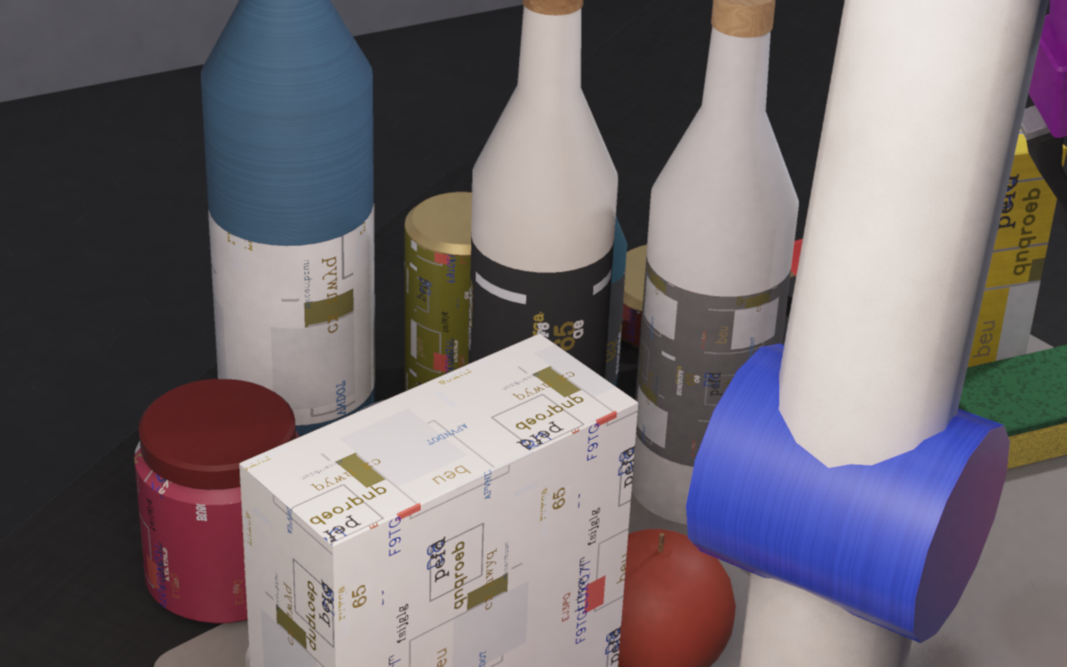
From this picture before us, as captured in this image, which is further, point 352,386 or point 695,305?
point 352,386

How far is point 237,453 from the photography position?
1.03 m

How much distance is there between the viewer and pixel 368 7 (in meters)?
3.66

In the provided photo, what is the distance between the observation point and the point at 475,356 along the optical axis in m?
1.14

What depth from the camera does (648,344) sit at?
3.669 ft

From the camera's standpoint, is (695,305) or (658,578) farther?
(695,305)

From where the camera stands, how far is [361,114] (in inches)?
42.40

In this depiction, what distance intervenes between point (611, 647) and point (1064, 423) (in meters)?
0.37

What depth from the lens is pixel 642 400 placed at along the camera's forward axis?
1140mm

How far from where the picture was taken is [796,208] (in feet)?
3.53

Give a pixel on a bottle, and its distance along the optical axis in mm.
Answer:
[712,258], 1062 mm

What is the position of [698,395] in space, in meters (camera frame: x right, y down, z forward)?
(0.087, 0.033, 1.109)

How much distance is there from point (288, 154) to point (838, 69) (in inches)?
14.65

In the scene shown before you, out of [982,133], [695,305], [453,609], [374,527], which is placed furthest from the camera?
[695,305]

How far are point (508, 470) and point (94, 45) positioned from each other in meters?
2.74

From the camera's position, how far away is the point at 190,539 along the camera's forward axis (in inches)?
40.98

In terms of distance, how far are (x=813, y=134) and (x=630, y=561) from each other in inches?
23.72

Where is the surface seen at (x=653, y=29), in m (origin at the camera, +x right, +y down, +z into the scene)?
(0.095, -0.242, 1.680)
